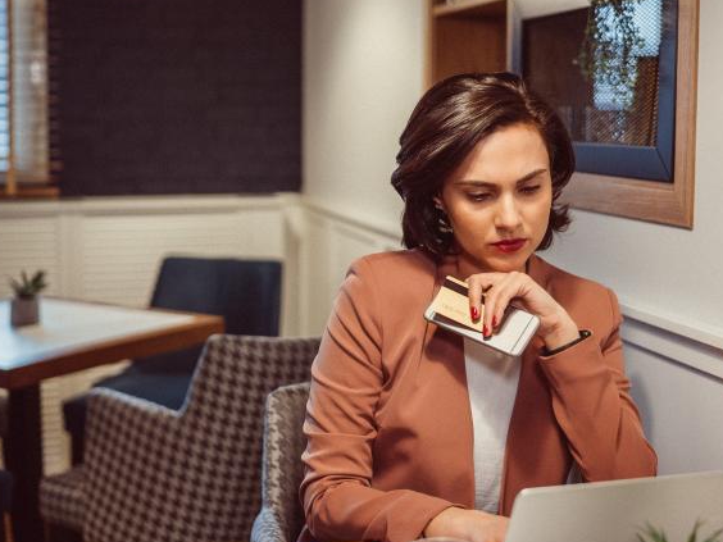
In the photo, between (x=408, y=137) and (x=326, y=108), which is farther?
(x=326, y=108)

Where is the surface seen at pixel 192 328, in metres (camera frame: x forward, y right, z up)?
(3.59, -0.52, -0.18)

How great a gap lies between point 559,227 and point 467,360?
1.10ft

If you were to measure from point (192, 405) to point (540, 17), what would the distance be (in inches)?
45.5

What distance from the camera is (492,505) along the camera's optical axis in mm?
1794

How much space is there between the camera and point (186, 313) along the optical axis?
397 cm

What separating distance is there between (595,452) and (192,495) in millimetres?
1215

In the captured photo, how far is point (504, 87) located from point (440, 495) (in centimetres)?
63

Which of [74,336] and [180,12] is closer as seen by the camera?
[74,336]

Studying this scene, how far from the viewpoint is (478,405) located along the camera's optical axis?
5.87 ft

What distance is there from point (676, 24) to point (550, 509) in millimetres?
1159

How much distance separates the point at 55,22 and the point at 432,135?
10.9 feet

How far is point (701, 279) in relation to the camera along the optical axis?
2023 millimetres

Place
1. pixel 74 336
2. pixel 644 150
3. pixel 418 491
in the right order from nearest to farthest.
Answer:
1. pixel 418 491
2. pixel 644 150
3. pixel 74 336

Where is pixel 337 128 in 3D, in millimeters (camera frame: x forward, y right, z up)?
(4510, -91, 545)

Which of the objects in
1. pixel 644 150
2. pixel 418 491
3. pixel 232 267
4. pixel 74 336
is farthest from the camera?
pixel 232 267

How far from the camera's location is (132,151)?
492 cm

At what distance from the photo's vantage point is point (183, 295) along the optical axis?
432 centimetres

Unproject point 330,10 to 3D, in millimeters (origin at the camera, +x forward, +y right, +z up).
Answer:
(4632, -123, 1021)

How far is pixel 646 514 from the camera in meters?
1.24

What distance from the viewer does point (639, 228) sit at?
2235mm

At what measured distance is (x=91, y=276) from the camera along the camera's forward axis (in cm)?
489

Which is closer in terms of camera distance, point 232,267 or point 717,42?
point 717,42
